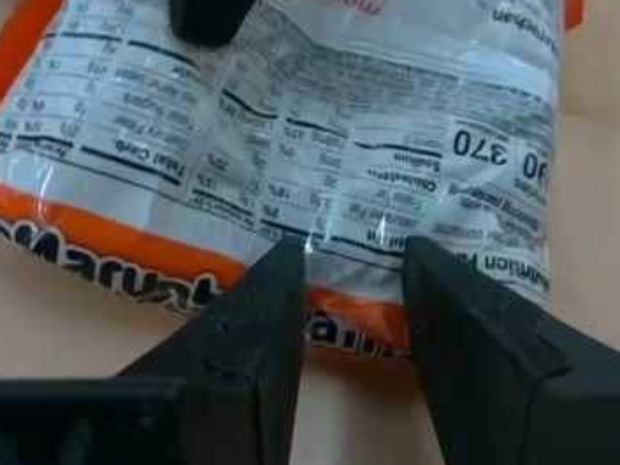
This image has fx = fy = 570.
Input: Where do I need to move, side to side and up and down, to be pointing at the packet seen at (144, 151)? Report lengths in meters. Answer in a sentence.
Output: The planar move that aligns the end effector with the packet is 0.039 m to the left and 0.022 m up.
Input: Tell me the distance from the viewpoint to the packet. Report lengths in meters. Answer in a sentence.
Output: Relative to the camera, the packet sits at a depth of 0.102 m.
